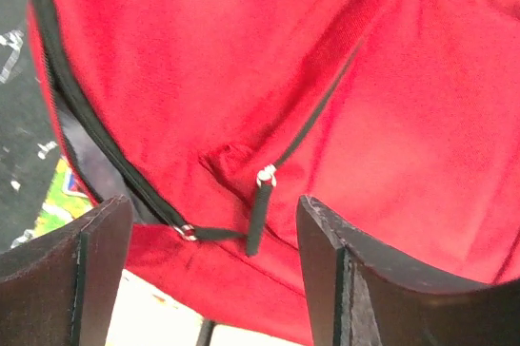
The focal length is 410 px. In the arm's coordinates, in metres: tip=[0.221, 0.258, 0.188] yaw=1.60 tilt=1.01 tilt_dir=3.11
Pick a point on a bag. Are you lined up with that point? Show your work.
Bag: pixel (351, 64)
Where the gripper would land if lowered straight down: (197, 208)
Offset right in the image ≈ 0.106 m
Offset up in the image ≈ 0.100 m
Image right, in the arm's axes = (cos(yaw), sin(yaw)) = (cos(1.60), sin(1.60)) = (-0.029, 1.000)
Image up, in the arm's axes = (-sin(yaw), cos(yaw)) = (-1.000, -0.029)
Move = offset right × image right + offset up × image up = 0.106 × (-0.029, 1.000) + 0.100 × (-1.000, -0.029) = (-0.103, 0.103) m
New position = tip + move = (0.221, 0.258) + (-0.103, 0.103) = (0.118, 0.361) m
Distance to move = √((-0.103)² + 0.103²) = 0.146 m
Lined up (within 0.02 m)? 0.146 ≥ 0.02, so no
